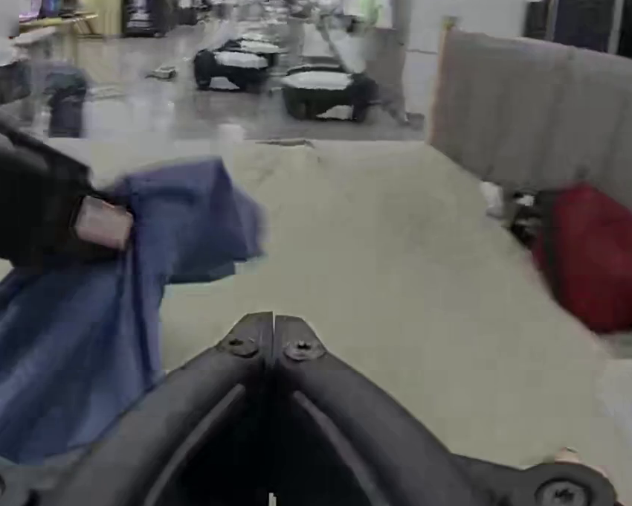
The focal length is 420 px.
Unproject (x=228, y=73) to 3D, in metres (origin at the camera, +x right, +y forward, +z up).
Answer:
(-0.769, 3.415, 1.557)

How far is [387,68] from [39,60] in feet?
9.289

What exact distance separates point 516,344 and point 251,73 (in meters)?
3.487

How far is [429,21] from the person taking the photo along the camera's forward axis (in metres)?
2.737

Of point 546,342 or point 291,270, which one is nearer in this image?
point 546,342

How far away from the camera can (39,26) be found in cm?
135.7

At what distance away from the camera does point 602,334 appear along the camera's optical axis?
0.528 m

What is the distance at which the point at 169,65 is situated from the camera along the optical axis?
14.363ft

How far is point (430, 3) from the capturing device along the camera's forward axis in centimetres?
265.8

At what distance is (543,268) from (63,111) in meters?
1.827

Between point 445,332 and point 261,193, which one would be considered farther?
point 261,193

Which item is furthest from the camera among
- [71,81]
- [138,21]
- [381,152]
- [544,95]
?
[138,21]

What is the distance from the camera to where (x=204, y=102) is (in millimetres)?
3194

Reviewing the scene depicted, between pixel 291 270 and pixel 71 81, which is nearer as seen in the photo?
pixel 291 270

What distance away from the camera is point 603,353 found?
0.498 m

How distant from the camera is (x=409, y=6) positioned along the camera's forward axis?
9.007ft

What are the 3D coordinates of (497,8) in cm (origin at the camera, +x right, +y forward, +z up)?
(145.9, 269.4, 177.7)

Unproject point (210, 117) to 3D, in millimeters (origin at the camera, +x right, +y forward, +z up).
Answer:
(-769, 2876, 957)

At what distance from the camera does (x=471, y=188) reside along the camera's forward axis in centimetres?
92.9

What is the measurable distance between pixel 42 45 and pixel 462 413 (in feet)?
5.509

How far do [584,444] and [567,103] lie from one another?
0.588 meters

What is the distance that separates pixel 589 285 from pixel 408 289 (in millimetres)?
266

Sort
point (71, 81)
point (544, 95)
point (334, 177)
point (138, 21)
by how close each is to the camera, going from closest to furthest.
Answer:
point (544, 95)
point (334, 177)
point (71, 81)
point (138, 21)
